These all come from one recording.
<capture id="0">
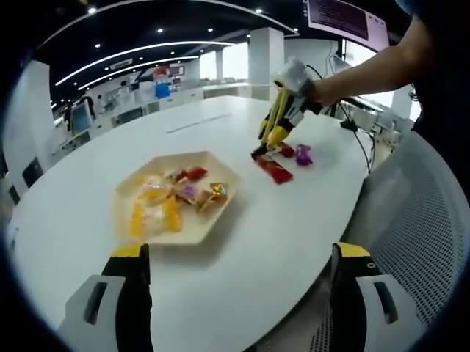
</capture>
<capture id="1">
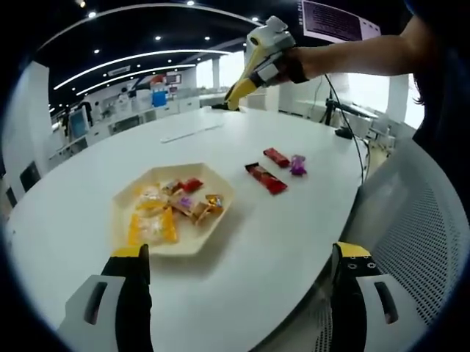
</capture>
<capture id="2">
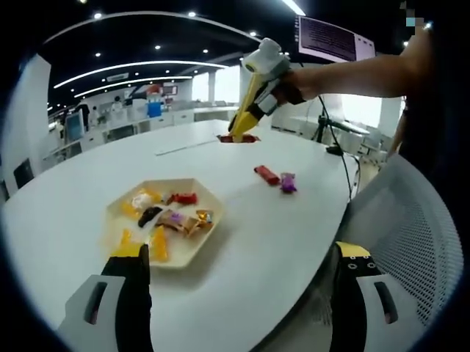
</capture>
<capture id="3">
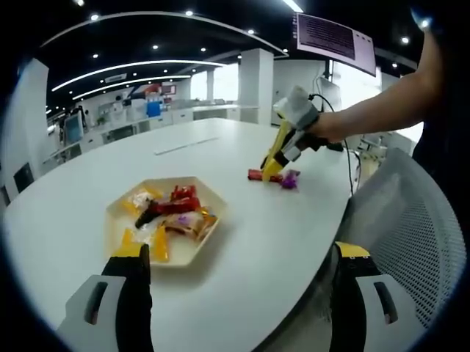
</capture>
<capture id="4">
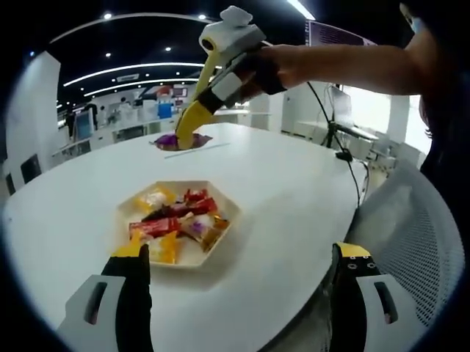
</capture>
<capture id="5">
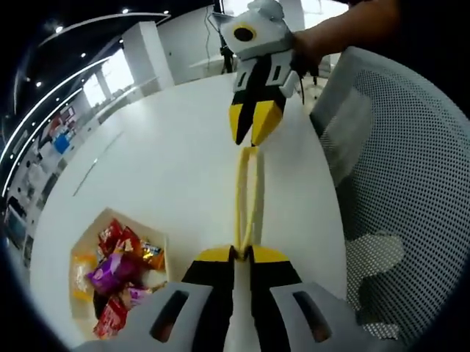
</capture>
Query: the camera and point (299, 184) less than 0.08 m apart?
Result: no
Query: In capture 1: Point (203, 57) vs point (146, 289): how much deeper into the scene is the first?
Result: 4.688 m
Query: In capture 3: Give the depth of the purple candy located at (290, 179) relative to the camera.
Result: 0.344 m
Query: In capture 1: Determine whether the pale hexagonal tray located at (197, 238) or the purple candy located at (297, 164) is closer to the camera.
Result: the pale hexagonal tray
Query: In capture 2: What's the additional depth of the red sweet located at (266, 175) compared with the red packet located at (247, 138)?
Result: 0.091 m
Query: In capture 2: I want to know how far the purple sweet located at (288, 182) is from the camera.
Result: 0.345 m
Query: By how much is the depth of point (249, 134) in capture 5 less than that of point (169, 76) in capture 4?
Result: 4.606 m
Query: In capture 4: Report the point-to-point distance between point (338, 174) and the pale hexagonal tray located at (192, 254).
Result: 0.503 m
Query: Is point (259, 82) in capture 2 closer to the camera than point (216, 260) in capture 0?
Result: no
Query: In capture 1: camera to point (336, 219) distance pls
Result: 0.211 m
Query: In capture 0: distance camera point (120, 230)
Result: 0.148 m
